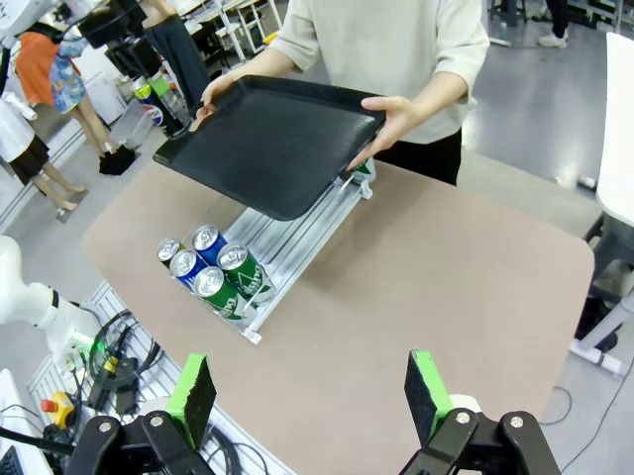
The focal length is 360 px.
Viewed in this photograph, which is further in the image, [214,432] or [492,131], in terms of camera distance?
[492,131]

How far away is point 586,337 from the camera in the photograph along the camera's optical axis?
1.082 meters

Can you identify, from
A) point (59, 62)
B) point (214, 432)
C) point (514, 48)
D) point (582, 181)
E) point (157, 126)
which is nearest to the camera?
point (214, 432)

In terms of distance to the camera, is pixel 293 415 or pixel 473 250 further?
pixel 473 250

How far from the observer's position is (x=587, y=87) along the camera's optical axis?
2.016 metres

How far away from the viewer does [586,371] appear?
113.6 cm

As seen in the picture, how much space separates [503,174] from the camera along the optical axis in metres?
1.776

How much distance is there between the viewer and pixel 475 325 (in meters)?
0.527

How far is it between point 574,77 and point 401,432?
9.829ft

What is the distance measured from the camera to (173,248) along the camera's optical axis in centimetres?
61.6

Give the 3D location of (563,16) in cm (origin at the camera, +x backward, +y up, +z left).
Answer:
(-211.8, 199.5, -212.6)

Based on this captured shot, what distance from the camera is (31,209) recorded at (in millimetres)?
3131

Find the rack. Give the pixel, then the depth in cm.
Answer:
(297, 236), 71.1 cm

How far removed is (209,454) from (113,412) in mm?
307

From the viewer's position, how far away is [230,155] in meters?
0.616

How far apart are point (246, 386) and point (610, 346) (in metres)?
1.455

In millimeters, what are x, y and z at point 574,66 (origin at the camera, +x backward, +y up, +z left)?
(-2192, 1505, -2145)

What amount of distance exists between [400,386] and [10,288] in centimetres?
84.3
